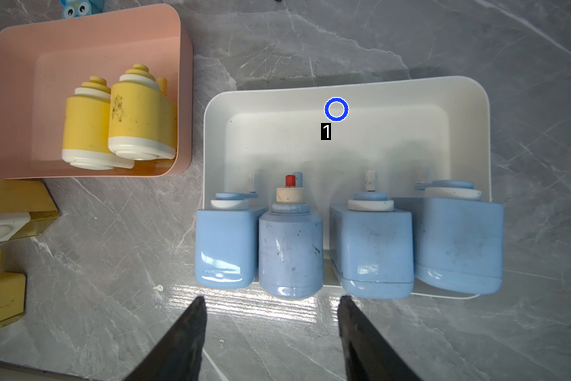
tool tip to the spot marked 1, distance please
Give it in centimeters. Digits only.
21.5

